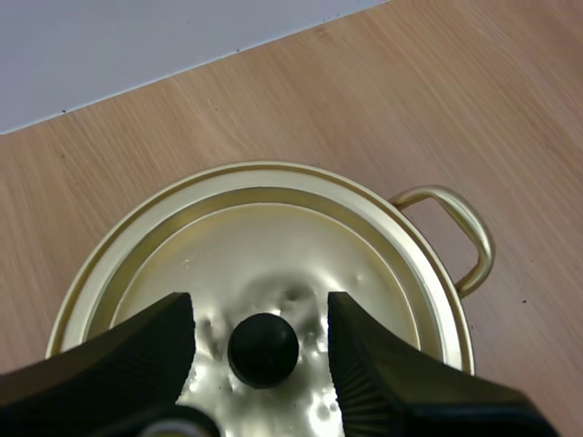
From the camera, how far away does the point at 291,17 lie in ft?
0.981

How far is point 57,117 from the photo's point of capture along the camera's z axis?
10.07 inches

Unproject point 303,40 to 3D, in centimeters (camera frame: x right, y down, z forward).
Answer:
(0.5, -15.0, 29.7)

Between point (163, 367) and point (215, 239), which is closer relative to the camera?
point (163, 367)

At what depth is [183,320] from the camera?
112mm

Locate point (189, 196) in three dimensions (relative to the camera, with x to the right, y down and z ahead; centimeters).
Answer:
(-5.0, -1.0, 16.3)

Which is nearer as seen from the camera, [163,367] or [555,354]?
[163,367]

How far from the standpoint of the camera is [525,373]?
0.217m

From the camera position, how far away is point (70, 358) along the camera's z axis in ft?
0.239

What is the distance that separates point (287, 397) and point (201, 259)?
0.223ft

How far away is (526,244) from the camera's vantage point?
24.7 cm

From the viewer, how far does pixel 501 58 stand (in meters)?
0.306

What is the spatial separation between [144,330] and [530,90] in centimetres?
34.1

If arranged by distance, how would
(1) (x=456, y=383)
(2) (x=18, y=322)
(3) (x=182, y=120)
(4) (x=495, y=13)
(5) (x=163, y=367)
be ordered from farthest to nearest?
(4) (x=495, y=13), (3) (x=182, y=120), (2) (x=18, y=322), (5) (x=163, y=367), (1) (x=456, y=383)

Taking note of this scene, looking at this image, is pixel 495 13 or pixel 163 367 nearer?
pixel 163 367

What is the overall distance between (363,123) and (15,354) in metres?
0.271

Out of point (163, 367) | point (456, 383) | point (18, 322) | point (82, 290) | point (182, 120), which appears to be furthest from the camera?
point (182, 120)

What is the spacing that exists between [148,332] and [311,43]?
0.276m

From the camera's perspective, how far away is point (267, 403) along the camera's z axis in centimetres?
13.6

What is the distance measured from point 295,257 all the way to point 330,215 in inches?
1.05

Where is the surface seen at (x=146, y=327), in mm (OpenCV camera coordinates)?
(-39, 28, 89)

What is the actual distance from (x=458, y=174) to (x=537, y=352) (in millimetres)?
129

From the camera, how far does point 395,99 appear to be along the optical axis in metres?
0.283
